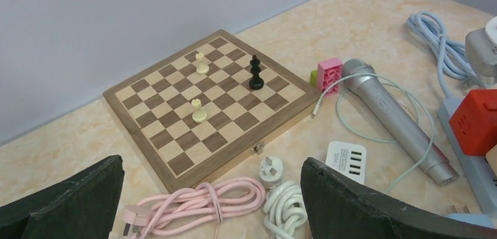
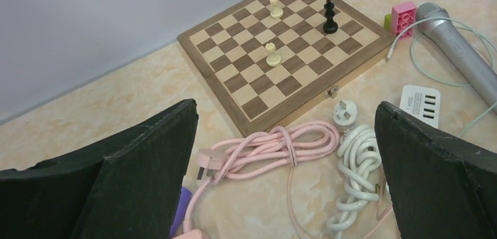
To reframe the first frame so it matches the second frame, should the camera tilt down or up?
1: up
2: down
2
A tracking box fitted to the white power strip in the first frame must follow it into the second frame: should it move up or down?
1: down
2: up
2
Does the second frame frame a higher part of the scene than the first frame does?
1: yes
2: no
2
